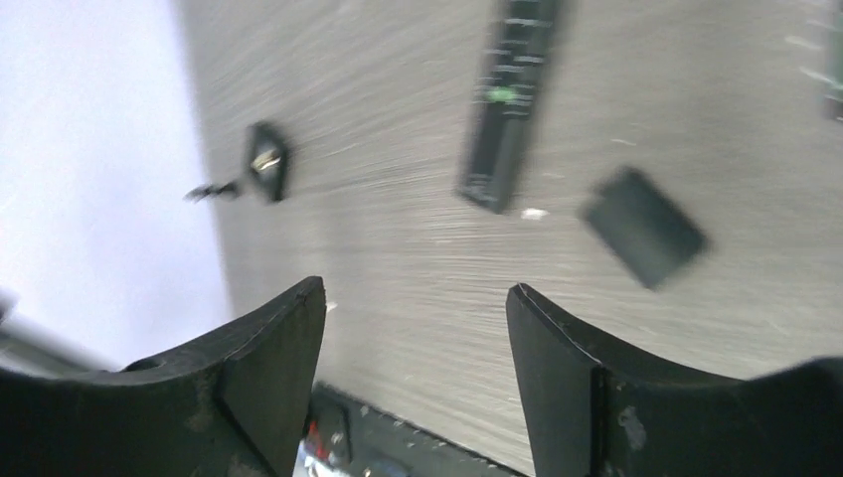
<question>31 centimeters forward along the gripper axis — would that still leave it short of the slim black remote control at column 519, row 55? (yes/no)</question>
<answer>no</answer>
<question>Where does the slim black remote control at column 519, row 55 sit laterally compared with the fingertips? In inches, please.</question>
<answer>right 2.2 inches</answer>
